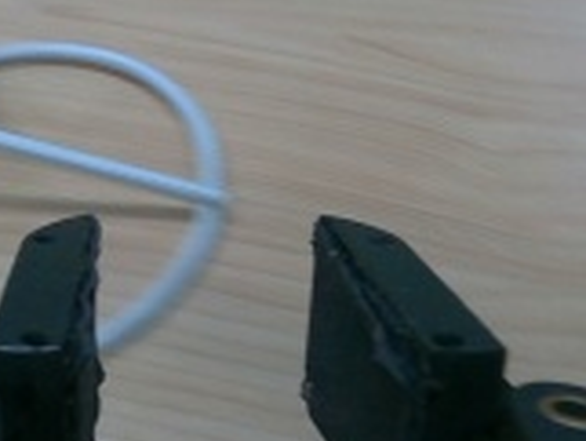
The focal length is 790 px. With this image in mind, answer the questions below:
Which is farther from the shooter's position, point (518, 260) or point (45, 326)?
point (518, 260)

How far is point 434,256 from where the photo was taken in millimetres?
227

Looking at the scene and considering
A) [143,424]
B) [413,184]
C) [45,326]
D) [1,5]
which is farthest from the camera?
[1,5]

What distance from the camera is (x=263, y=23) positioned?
29.7 cm

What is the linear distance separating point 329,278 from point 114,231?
14.6cm

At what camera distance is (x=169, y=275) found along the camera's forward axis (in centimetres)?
22.0

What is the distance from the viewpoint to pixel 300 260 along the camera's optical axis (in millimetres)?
225

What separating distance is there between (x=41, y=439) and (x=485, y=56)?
24.1cm

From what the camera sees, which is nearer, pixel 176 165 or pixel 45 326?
pixel 45 326

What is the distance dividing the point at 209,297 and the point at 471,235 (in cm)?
7.5

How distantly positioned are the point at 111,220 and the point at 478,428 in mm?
173

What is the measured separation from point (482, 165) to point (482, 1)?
0.08m

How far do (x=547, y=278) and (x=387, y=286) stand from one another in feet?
0.49

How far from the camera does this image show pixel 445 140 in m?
0.26

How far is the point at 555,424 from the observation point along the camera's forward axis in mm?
72

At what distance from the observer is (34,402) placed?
71 mm

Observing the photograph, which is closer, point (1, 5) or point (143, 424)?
point (143, 424)

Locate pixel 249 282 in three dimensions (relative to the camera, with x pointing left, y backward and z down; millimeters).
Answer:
(13, -219, 17)

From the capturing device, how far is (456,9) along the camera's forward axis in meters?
0.30

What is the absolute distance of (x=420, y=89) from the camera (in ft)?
0.90

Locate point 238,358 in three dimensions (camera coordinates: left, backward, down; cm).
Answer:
(1.4, -20.4, 3.6)

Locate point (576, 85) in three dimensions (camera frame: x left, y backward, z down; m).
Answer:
(-0.088, -0.273, -0.043)

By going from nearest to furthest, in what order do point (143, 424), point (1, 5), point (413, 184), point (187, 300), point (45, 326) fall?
point (45, 326) → point (143, 424) → point (187, 300) → point (413, 184) → point (1, 5)
